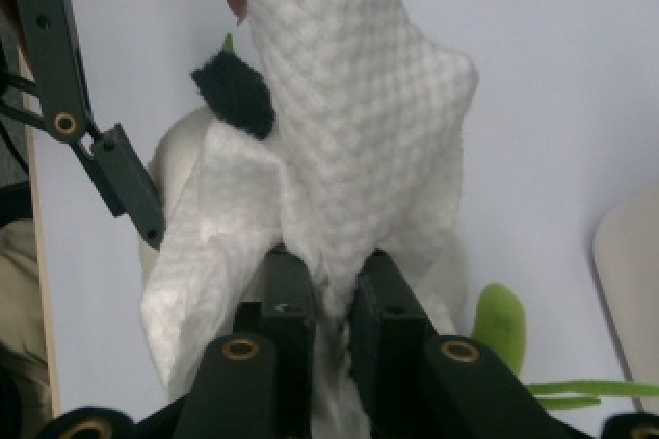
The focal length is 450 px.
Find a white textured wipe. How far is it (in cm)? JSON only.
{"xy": [344, 186], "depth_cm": 8.4}
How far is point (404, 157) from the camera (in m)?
0.09
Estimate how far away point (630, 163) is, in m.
0.28
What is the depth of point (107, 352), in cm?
25.8
